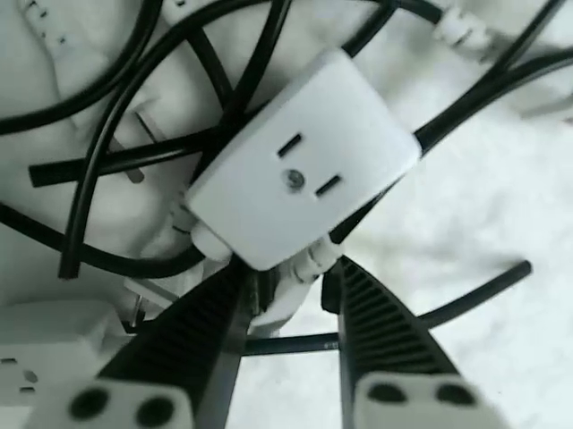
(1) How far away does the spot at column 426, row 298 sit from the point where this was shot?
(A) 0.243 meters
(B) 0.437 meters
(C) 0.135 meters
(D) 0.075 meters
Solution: C
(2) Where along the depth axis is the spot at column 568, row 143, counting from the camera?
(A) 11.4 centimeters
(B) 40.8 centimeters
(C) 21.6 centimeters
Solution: A
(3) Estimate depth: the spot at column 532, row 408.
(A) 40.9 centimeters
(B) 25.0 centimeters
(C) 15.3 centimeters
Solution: C
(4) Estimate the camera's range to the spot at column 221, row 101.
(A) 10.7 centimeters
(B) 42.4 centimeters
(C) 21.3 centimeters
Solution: A
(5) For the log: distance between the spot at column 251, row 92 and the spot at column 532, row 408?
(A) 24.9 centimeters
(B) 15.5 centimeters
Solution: B
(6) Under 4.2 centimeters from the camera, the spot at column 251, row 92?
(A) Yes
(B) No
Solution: B
